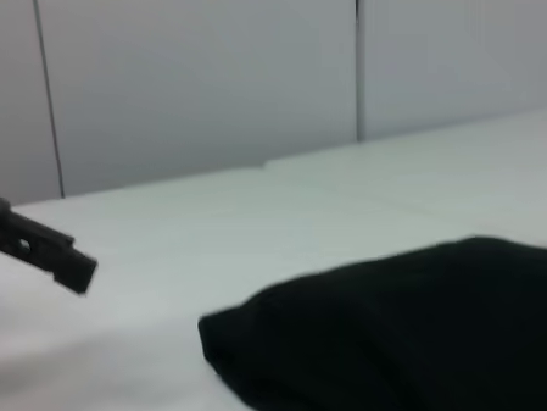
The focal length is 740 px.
How far is the spot at pixel (x=219, y=277) from where the picture was taken in cm? Leave out the unit. 52.5
is the camera less than 200 centimetres away from the spot at pixel (x=439, y=51)
Return a boolean. true
What is the depth value of the spot at pixel (x=464, y=133) in cm? Leave out the unit. 104.5
